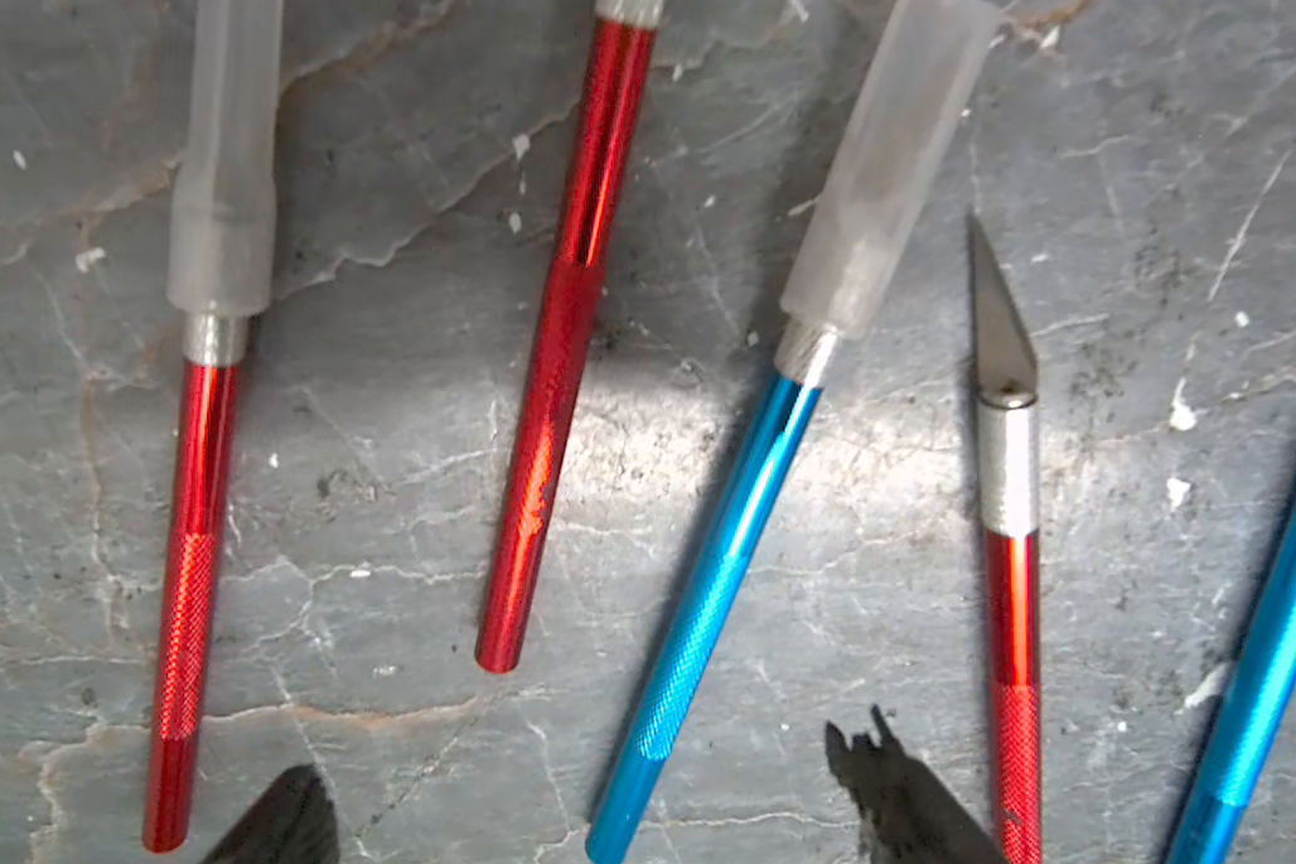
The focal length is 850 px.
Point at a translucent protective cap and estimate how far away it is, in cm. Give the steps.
Pixel: (919, 93)
Edges: (842, 139), (934, 176)
Apparent size = sqrt((934 - 842)**2 + (176 - 139)**2) = 99 px
Actual size ~ 1.2 cm
Distance = focal length * actual size / apparent size = 850 * 1.2 / 99 = 10.3 cm
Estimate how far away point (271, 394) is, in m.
0.12
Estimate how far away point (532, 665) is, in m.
0.14
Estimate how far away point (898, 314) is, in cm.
11.9
